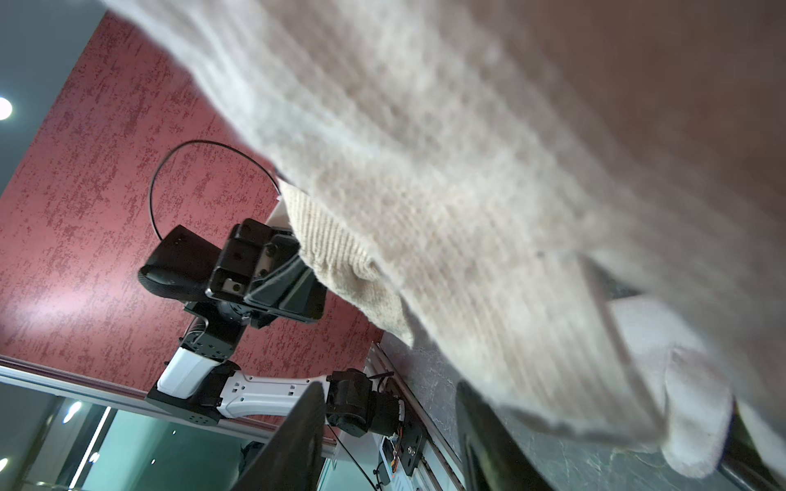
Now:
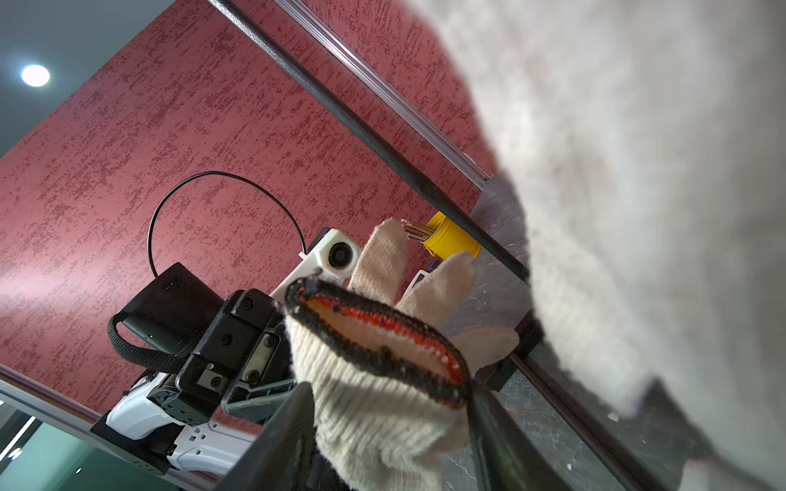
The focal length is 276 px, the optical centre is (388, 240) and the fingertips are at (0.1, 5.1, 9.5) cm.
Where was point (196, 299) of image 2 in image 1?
[203, 252]
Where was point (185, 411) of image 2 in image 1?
[212, 345]
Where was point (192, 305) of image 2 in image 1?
[201, 257]
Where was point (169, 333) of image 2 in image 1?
[188, 279]
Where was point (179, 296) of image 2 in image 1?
[188, 249]
